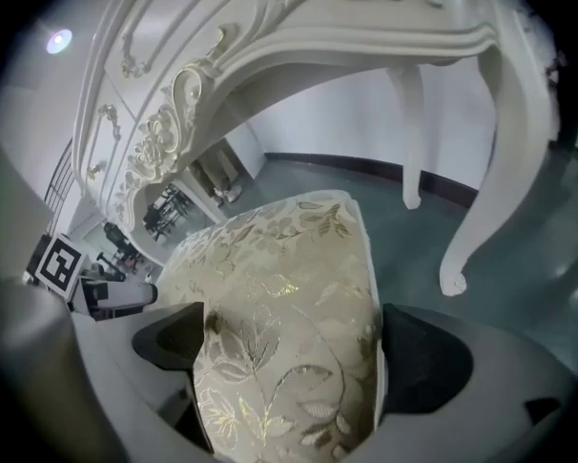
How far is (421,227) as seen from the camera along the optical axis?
43.7 centimetres

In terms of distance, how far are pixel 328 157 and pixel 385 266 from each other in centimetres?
85.4

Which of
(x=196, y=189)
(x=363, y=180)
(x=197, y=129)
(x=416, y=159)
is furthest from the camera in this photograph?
(x=363, y=180)

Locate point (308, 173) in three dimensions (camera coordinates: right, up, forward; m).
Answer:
(0.154, 0.467, 1.100)

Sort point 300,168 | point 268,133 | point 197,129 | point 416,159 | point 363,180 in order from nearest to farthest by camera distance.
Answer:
point 197,129 → point 416,159 → point 363,180 → point 300,168 → point 268,133

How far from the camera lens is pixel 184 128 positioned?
11.6 cm

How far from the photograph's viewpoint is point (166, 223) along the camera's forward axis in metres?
2.530

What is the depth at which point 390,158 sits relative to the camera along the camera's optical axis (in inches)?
23.23

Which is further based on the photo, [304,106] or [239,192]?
[239,192]

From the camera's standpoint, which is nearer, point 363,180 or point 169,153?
point 169,153

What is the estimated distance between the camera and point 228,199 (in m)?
1.450

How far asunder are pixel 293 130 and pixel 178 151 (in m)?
1.216

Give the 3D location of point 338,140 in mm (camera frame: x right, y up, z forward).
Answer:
(306, 574, 794)

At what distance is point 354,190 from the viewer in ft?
2.422

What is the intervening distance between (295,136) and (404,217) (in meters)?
1.065

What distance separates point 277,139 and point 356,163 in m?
0.972

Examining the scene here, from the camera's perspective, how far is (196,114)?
0.106m

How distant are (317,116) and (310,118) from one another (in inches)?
2.93

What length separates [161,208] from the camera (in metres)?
2.477

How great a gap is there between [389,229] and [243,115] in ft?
2.103

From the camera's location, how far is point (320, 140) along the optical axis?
91.6 cm

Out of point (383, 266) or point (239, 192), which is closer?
point (383, 266)

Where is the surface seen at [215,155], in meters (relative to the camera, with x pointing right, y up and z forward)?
(-0.816, 0.839, 1.390)
